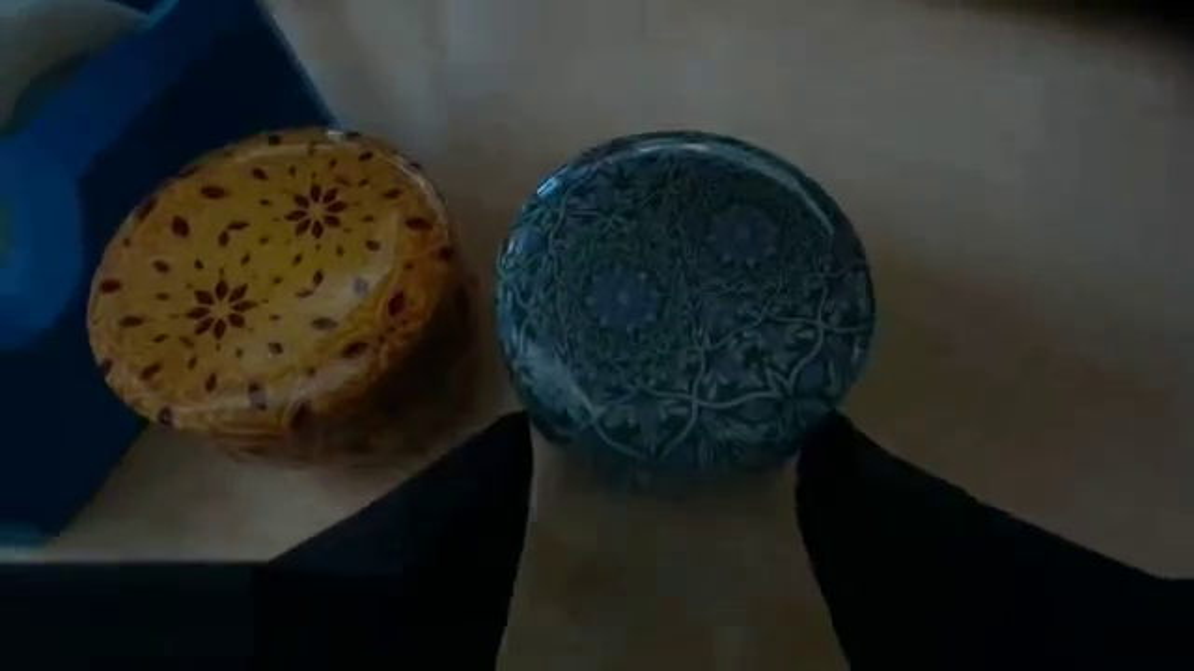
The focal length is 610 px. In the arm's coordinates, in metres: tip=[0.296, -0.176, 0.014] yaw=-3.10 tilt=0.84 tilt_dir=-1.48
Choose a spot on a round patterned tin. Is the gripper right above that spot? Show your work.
Round patterned tin: at (685, 297)
Where the gripper would land: (660, 441)
Gap right in the image: about 0.004 m
Gap up in the image: about 0.019 m
Image right, in the arm's axes = (cos(yaw), sin(yaw)) = (cos(-3.10), sin(-3.10)) = (-0.999, -0.042)
Image up, in the arm's axes = (-sin(yaw), cos(yaw)) = (0.042, -0.999)
Move = gap right * image right + gap up * image up = 0.004 * (-0.999, -0.042) + 0.019 * (0.042, -0.999) = (-0.003, -0.019) m
Goal = tip + move = (0.296, -0.176) + (-0.003, -0.019) = (0.293, -0.195) m
Length of the move = sqrt((-0.003)^2 + (-0.019)^2) = 0.019 m
Lined up (within 0.02 m)? 0.019 < 0.02, so yes
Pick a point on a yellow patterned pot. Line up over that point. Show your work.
Yellow patterned pot: at (275, 286)
Where the gripper would land: (660, 441)
Gap right in the image: about -0.064 m
Gap up in the image: about 0.021 m
Image right, in the arm's axes = (cos(yaw), sin(yaw)) = (cos(-3.10), sin(-3.10)) = (-0.999, -0.042)
Image up, in the arm's axes = (-sin(yaw), cos(yaw)) = (0.042, -0.999)
Move = gap right * image right + gap up * image up = -0.064 * (-0.999, -0.042) + 0.021 * (0.042, -0.999) = (0.065, -0.018) m
Goal = tip + move = (0.296, -0.176) + (0.065, -0.018) = (0.361, -0.194) m
Length of the move = sqrt(0.065^2 + (-0.018)^2) = 0.067 m
Lined up to begin with (within 0.02 m)? 0.067 >= 0.02, so no
